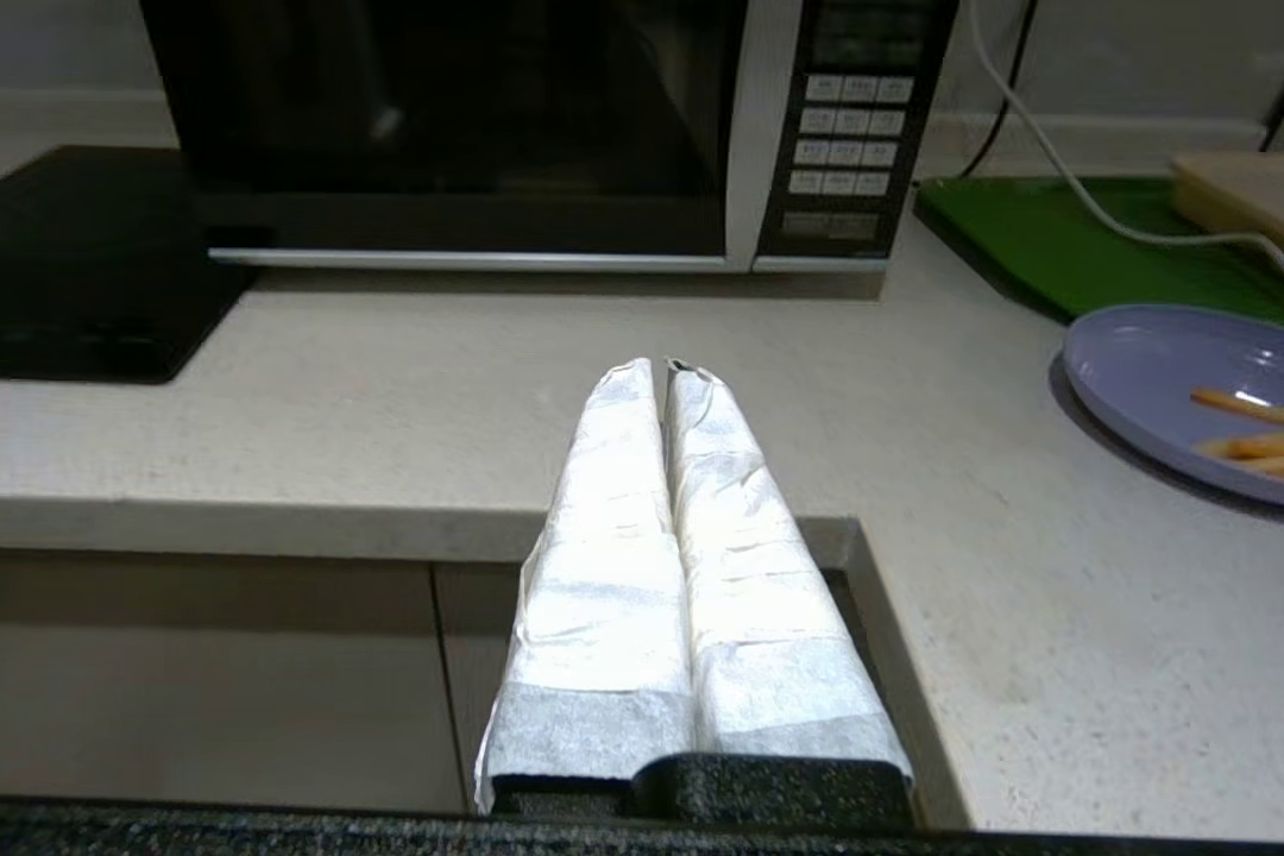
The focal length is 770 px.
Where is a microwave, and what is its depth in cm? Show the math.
Pixel: (446, 134)
Edges: (178, 136), (920, 136)
Apparent span = 920 - 178 = 742 px
Physical span ≈ 47.2 cm
Depth = focal length × physical span / apparent span = 770 × 47.2 / 742 = 49.0 cm
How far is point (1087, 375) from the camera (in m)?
0.47
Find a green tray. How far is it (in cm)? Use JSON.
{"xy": [1059, 263], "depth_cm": 60.8}
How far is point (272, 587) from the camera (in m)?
0.43
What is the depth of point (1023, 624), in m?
0.33
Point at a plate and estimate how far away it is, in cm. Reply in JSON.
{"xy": [1144, 352], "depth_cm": 50.2}
